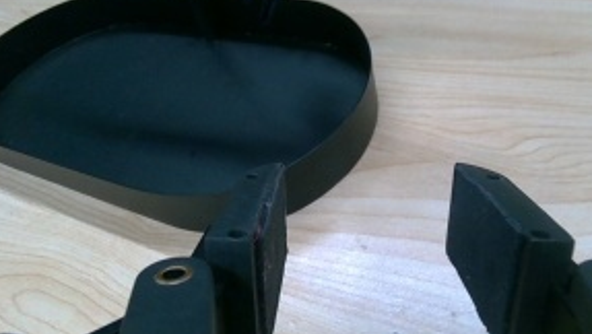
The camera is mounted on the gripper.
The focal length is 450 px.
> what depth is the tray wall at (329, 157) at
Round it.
That's 0.20m.
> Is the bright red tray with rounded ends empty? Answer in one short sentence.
The tray does look empty, but it is black rather than red.
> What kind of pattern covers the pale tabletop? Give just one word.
Woodgrain
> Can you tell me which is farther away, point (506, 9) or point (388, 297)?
It's point (506, 9).
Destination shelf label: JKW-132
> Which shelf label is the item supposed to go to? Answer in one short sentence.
It should go to the shelf labelled JKW-132.
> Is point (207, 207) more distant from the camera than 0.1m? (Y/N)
Y
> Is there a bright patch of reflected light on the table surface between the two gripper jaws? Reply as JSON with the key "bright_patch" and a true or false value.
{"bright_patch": true}
